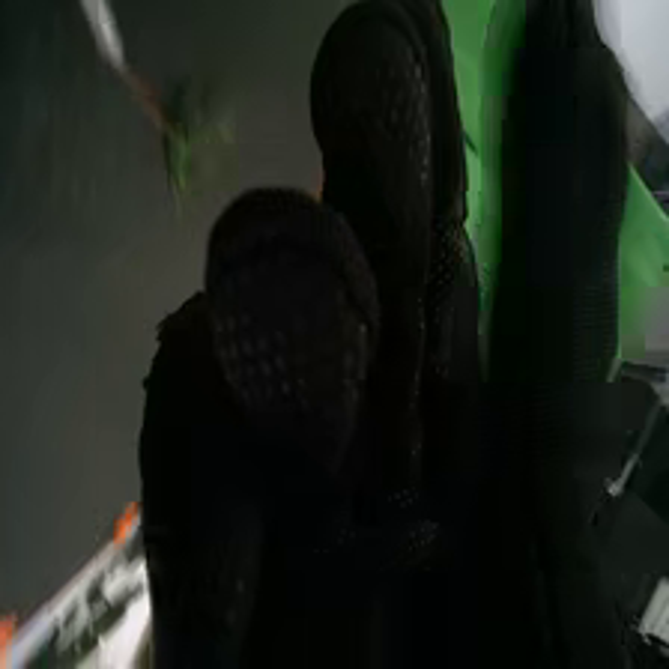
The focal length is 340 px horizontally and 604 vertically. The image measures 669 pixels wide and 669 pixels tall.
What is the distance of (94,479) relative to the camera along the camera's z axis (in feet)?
0.595

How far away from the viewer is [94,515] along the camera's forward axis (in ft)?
0.643

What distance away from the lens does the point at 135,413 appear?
0.192 meters

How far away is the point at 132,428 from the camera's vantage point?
19.7 centimetres

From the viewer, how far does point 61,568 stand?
0.611 feet

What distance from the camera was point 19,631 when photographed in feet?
0.559
